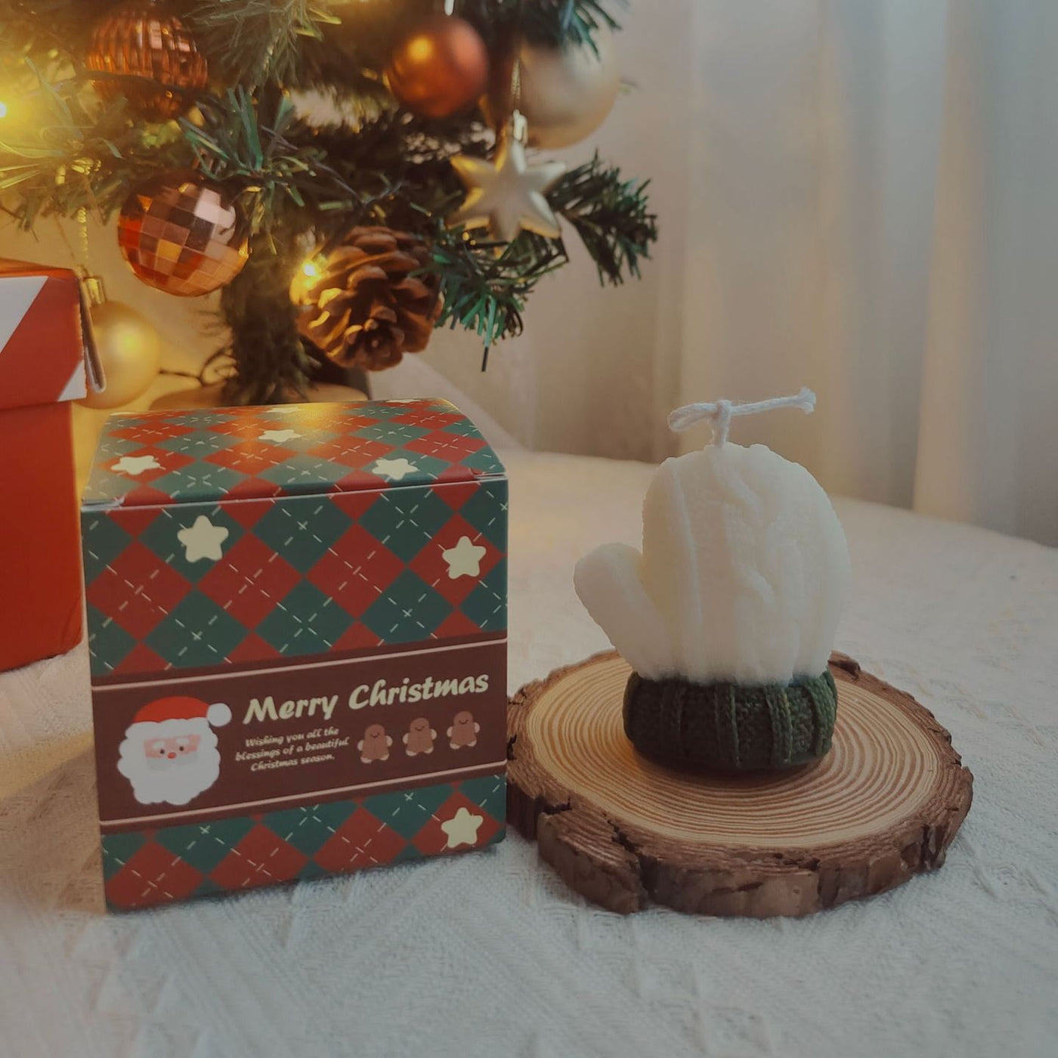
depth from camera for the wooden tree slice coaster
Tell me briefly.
Maybe 35.2 centimetres.
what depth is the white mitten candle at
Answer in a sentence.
The white mitten candle sits about 35.2 centimetres away.
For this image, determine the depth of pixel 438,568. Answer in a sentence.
The camera is 33.8 centimetres from pixel 438,568.
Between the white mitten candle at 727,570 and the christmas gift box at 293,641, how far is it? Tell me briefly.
About 8.6 centimetres, straight-line.
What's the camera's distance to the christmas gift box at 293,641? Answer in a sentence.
I'd estimate 33.4 centimetres.
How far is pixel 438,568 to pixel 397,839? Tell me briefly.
Around 5.6 centimetres, point to point.
